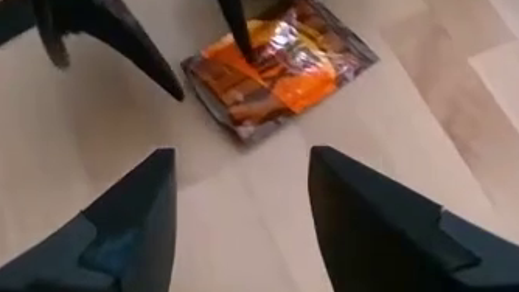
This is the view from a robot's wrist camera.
**Locate a crinkled orange snack packet with one point.**
(277, 69)

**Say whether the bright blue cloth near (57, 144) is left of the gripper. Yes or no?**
no bright blue cloth visible

